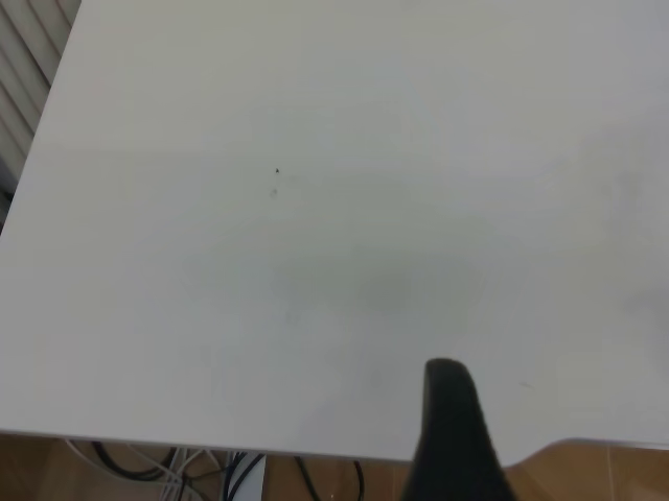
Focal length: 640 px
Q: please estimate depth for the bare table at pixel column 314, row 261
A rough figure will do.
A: 52 cm.
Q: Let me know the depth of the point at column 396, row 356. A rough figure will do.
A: The camera is 48 cm from the point at column 396, row 356.
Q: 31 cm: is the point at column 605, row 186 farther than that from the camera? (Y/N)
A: Y
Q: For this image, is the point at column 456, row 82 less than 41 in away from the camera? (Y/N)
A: Y
